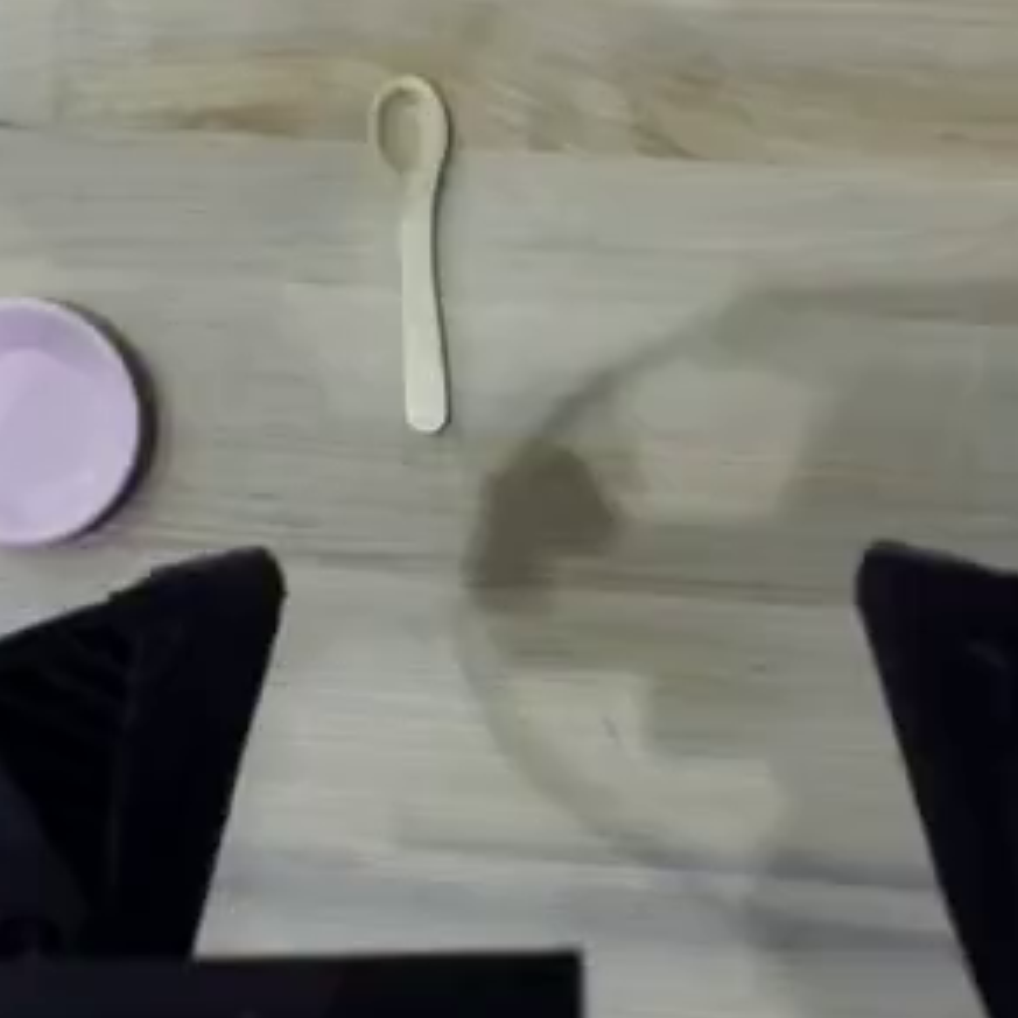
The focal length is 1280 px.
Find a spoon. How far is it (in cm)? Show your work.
Location: (421, 246)
Opposite edges: (404, 75), (446, 429)
Size in the image = √((446 - 404)² + (429 - 75)²) = 356 px
True size ≈ 11.2 cm
Depth = focal length · true size / size in the image = 1280 · 11.2 / 356 = 40.3 cm
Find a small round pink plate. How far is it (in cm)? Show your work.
Location: (22, 421)
Opposite edges: (26, 299), (26, 547)
Size in the image = 547 - 299 = 248 px
True size ≈ 7.8 cm
Depth = focal length · true size / size in the image = 1280 · 7.8 / 248 = 40.3 cm
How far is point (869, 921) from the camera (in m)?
0.407
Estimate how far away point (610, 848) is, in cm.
41.1
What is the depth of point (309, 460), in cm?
41.2
